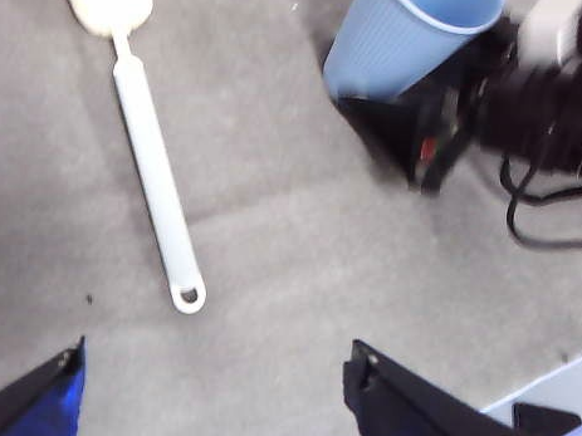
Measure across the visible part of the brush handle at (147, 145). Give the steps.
Actual size: about 17.8 cm
Endpoints: (120, 47), (194, 312)
Apparent size = sqrt((194 - 120)^2 + (312 - 47)^2) = 275 px
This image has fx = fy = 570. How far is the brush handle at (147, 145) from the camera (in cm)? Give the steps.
Depth = focal length * actual size / apparent size = 570 * 17.8 / 275 = 36.9 cm
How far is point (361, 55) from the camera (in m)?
0.39
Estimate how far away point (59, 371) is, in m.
0.11
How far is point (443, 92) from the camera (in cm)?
36.8
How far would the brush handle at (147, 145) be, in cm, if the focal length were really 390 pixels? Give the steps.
Depth = focal length * actual size / apparent size = 390 * 17.8 / 275 = 25.2 cm
